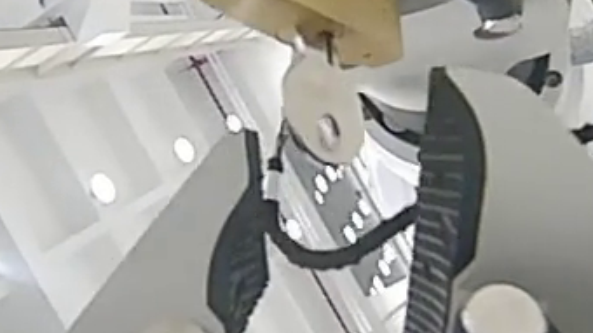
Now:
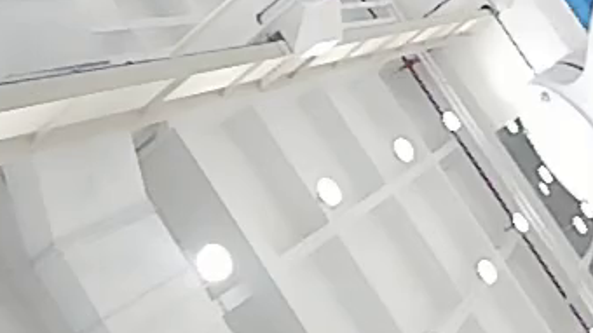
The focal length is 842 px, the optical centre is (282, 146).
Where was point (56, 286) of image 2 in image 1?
out of view
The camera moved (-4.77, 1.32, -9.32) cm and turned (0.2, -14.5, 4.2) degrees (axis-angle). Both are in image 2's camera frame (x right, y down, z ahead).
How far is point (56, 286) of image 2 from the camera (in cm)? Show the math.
Same point in image 1: out of view, so can't triangulate
Estimated depth ≈ 373.7 cm
